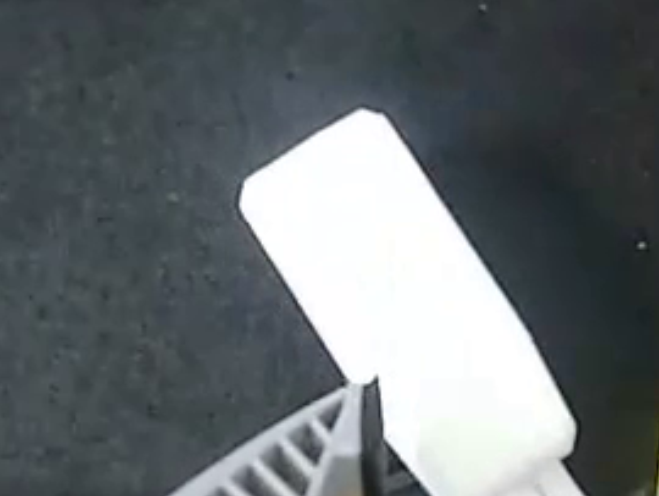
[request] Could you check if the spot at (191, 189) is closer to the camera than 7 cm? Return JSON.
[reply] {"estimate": false}
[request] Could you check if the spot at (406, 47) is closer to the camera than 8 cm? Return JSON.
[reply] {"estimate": false}
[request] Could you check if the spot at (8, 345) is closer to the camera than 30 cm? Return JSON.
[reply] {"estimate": true}
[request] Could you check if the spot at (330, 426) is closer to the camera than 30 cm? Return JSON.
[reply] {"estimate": true}
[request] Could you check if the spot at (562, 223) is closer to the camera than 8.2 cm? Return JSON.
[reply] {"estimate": false}
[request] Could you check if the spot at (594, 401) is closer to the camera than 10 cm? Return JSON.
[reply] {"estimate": false}
